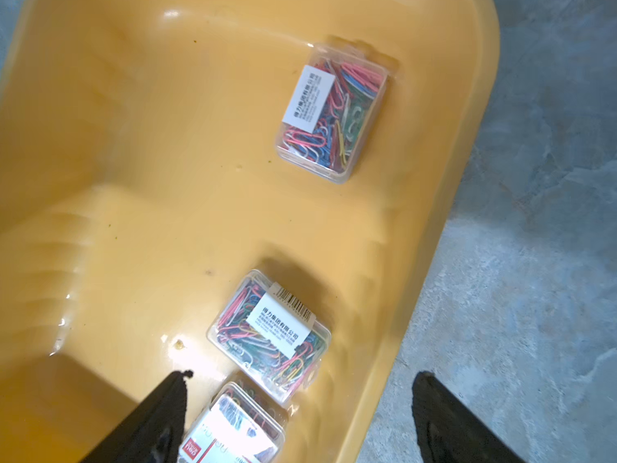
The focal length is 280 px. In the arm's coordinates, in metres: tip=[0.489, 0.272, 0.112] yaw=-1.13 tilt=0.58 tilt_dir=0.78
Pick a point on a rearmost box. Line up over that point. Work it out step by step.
Rearmost box: at (235, 431)
Where the gripper would land: (326, 325)
Offset right in the image ≈ -0.060 m
Offset up in the image ≈ -0.067 m
Image right, in the arm's axes = (cos(yaw), sin(yaw)) = (cos(-1.13), sin(-1.13)) = (0.427, -0.904)
Image up, in the arm's axes = (-sin(yaw), cos(yaw)) = (0.904, 0.427)
Move = offset right × image right + offset up × image up = -0.060 × (0.427, -0.904) + (-0.067) × (0.904, 0.427) = (-0.086, 0.026) m
New position = tip + move = (0.489, 0.272) + (-0.086, 0.026) = (0.403, 0.298) m
Distance to move = √((-0.086)² + 0.026²) = 0.090 m
Lined up to begin with (within 0.02 m)? 0.090 ≥ 0.02, so no
